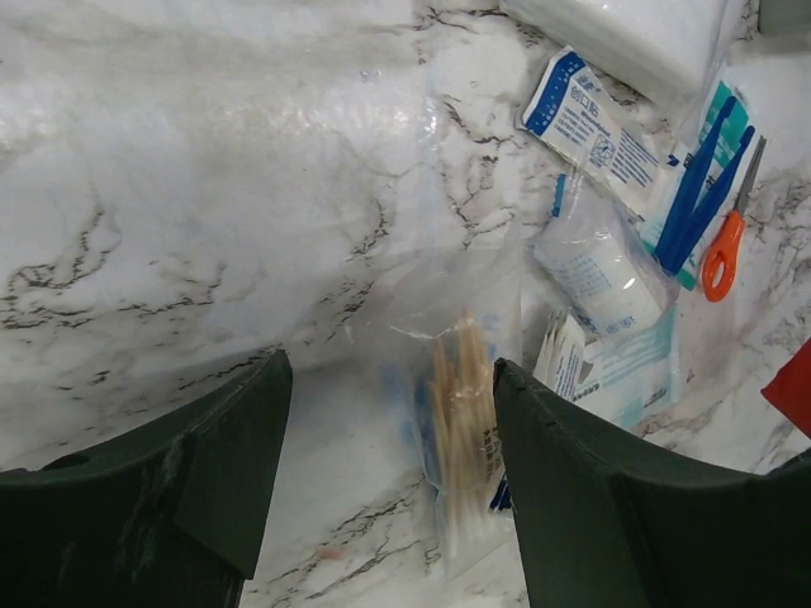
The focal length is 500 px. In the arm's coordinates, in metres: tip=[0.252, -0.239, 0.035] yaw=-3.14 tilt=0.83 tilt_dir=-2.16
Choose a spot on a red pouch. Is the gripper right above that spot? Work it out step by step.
Red pouch: pixel (787, 393)
Going straight down, the gripper lands at: (356, 354)
Gap right in the picture ≈ 0.255 m
Gap up in the picture ≈ -0.056 m
Picture right, in the arm's axes = (cos(yaw), sin(yaw)) = (cos(-3.14), sin(-3.14)) = (-1.000, -0.002)
Picture up, in the arm's axes = (-sin(yaw), cos(yaw)) = (0.002, -1.000)
Move = gap right * picture right + gap up * picture up = 0.255 * (-1.000, -0.002) + (-0.056) * (0.002, -1.000) = (-0.255, 0.055) m
Target = tip + move = (0.252, -0.239) + (-0.255, 0.055) = (-0.003, -0.184) m
Distance to move = sqrt((-0.255)^2 + 0.055^2) = 0.261 m
Lined up (within 0.02 m)? 0.261 >= 0.02, so no
